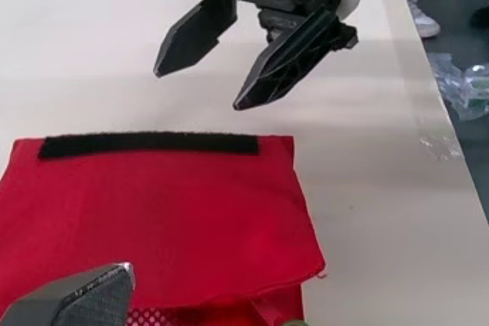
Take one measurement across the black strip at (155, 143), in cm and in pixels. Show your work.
True size ≈ 13.1 cm
Opposite edges: (41, 147), (256, 141)
Size in pixels = √((256 - 41)² + (147 - 141)²) = 215 px
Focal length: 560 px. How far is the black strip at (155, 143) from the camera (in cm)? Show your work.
Depth = focal length · true size / size in pixels = 560 · 13.1 / 215 = 34.1 cm
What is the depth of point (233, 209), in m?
0.304
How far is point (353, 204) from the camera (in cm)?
35.6
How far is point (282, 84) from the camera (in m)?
0.314
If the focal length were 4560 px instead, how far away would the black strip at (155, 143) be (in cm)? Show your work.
Depth = focal length · true size / size in pixels = 4560 · 13.1 / 215 = 277.8 cm
